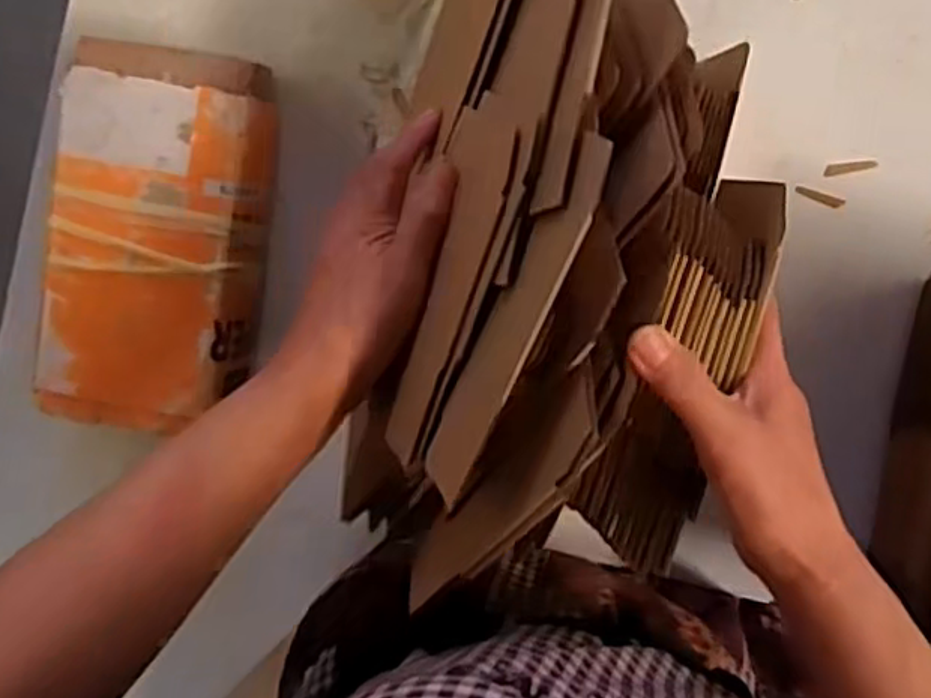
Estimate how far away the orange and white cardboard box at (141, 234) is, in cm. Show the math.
Endpoints: (176, 48), (138, 430)
Actual size ≈ 25.0 cm
Size in the image = √((176 - 138)² + (430 - 48)²) = 384 px
Focal length ≈ 900 px
Depth = focal length · actual size / size in the image = 900 · 25.0 / 384 = 58.6 cm
